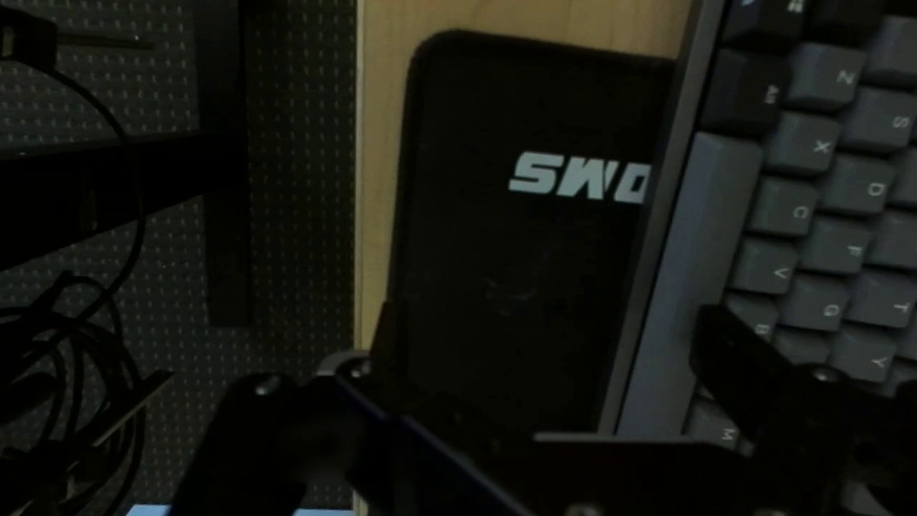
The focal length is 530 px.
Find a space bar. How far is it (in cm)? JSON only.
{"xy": [690, 280], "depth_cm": 16.6}
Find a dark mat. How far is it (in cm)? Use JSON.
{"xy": [509, 251], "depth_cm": 18.9}
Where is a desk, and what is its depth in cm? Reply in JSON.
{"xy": [380, 143], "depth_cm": 18.0}
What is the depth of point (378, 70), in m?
0.173
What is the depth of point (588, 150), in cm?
17.9
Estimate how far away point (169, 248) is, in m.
0.963
